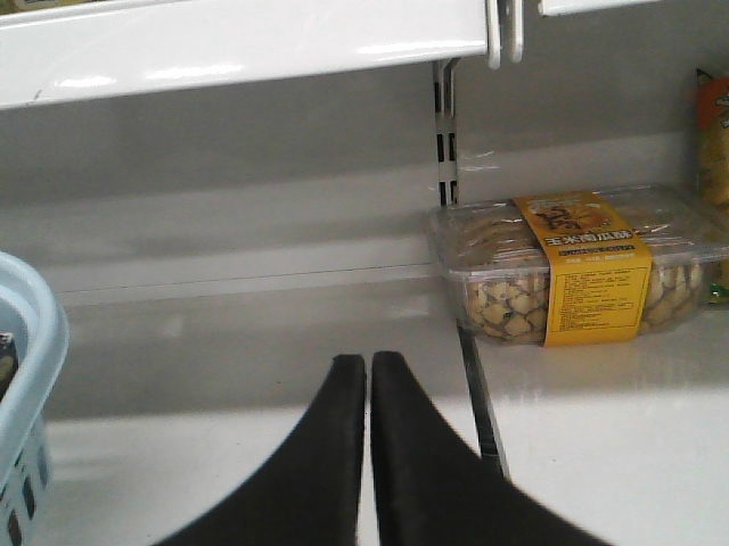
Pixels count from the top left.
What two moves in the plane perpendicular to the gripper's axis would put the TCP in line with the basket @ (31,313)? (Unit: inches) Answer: Shift 6.0 inches left and 1.8 inches down.
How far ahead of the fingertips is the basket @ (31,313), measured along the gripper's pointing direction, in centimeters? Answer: About 13.1 centimeters.
